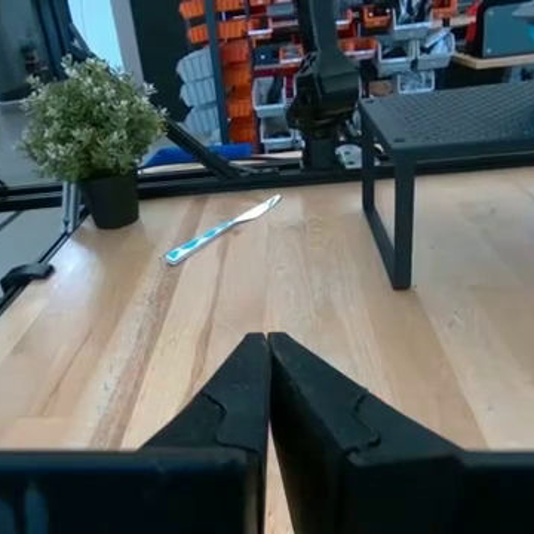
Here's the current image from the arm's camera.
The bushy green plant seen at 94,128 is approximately 0.170 metres in width.
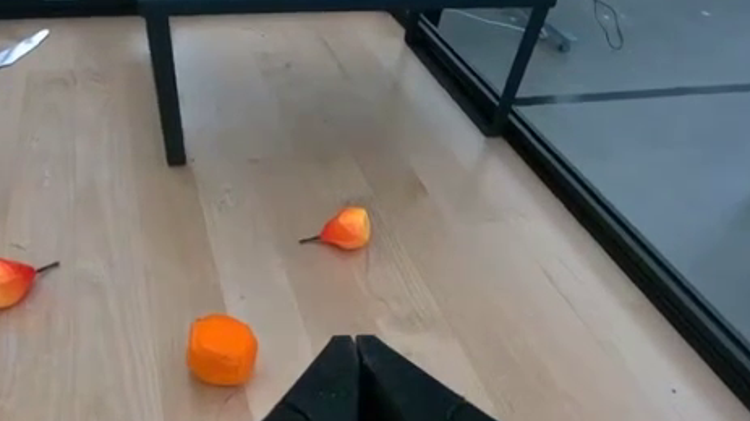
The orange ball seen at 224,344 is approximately 0.037 metres in width.
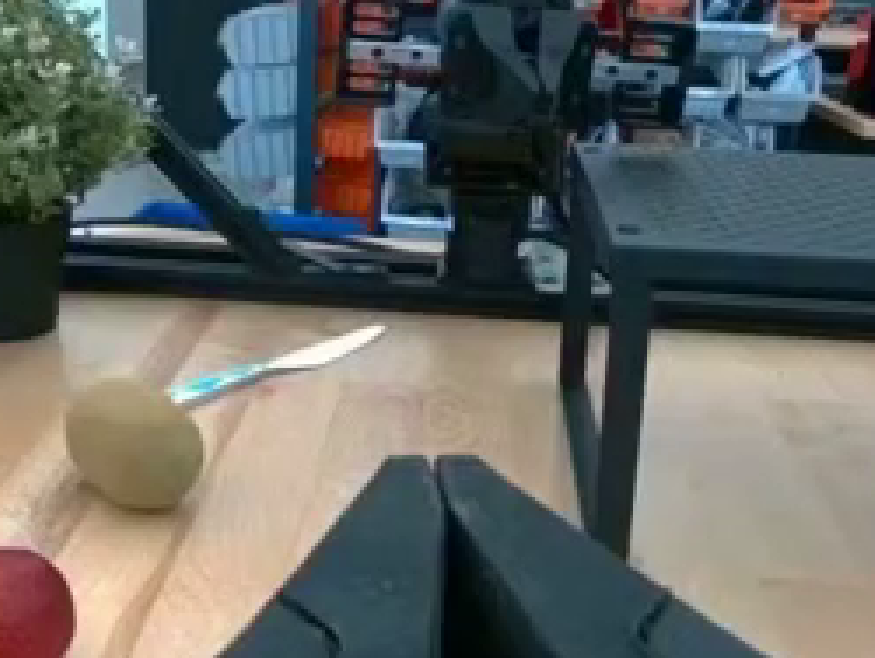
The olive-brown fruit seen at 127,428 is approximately 0.063 metres in width.
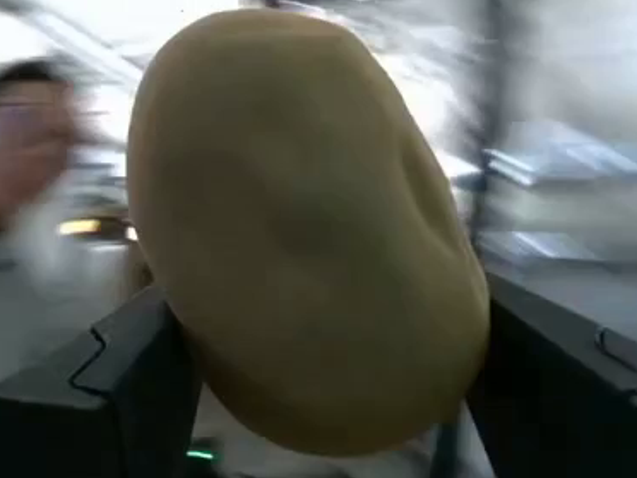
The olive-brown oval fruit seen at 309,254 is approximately 0.045 metres in width.
